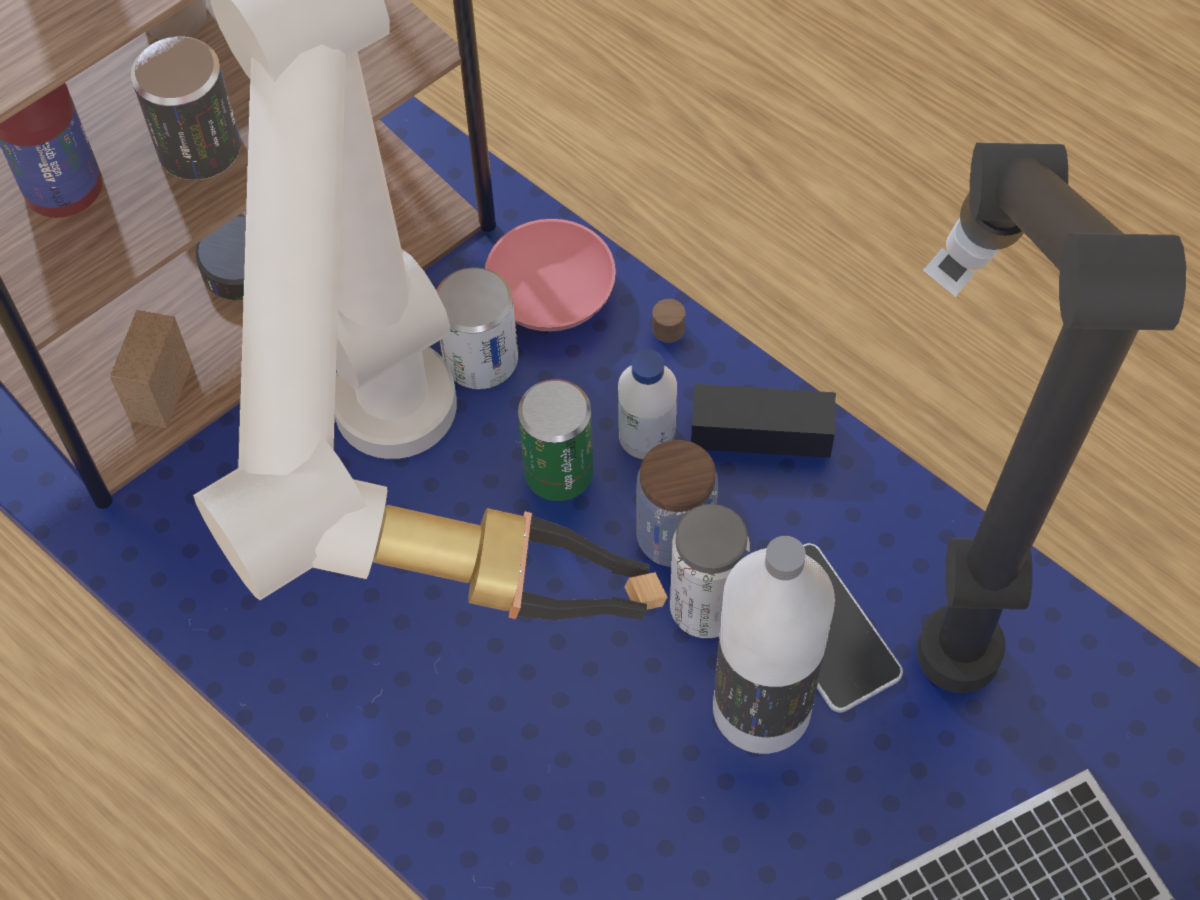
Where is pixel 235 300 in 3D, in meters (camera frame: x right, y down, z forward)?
(-0.366, -0.150, 1.945)

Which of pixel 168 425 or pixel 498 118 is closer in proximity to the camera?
pixel 168 425

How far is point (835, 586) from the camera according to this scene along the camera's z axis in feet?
5.84

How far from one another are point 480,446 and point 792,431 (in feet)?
0.99

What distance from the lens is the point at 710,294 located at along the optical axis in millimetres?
3076

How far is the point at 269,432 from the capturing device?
1401mm

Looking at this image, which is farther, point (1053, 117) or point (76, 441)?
point (1053, 117)

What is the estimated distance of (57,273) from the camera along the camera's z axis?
1.65m

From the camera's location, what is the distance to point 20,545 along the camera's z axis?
2.88m

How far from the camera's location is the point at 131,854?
104.06 inches

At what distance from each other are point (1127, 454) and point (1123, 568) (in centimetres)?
19.3

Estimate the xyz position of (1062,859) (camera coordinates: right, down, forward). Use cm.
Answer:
(39.3, 34.8, 164.6)

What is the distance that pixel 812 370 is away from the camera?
3.00 m

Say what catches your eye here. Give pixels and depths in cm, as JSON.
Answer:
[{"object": "bottle", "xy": [646, 404], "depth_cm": 177.5}]

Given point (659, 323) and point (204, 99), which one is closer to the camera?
point (204, 99)

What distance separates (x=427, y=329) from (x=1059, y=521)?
1426mm

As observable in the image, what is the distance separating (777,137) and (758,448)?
147.7 centimetres

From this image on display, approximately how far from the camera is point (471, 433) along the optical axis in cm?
187.5
